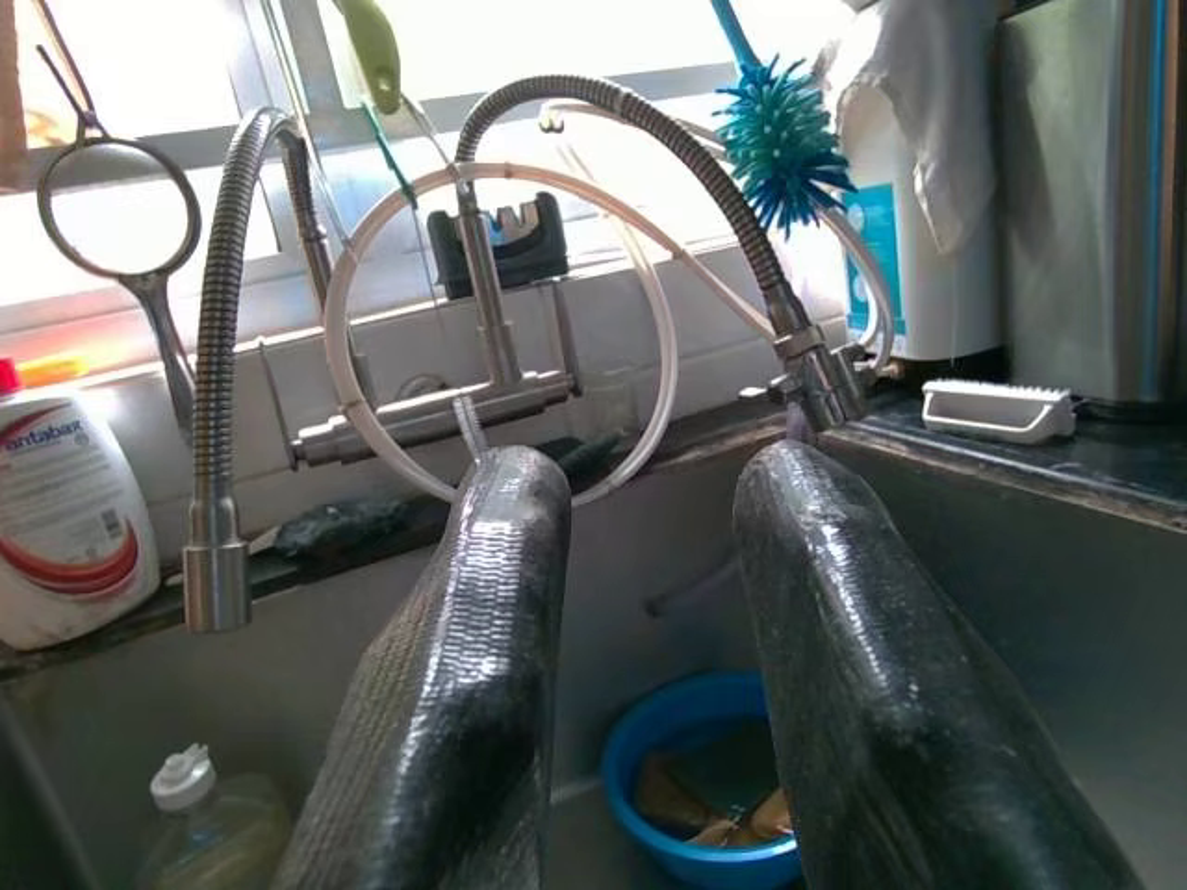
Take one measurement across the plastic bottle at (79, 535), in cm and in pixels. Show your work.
True size ≈ 12.7 cm
Edge pixels: (79, 401), (79, 635)
Size in pixels = 635 − 401 = 234 px
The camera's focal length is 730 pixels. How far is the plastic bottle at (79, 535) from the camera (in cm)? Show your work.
Depth = focal length × true size / size in pixels = 730 × 12.7 / 234 = 39.6 cm
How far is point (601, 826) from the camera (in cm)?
48.0
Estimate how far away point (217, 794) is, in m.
0.384
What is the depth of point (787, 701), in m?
0.078
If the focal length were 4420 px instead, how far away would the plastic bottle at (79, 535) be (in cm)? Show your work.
Depth = focal length × true size / size in pixels = 4420 × 12.7 / 234 = 239.9 cm
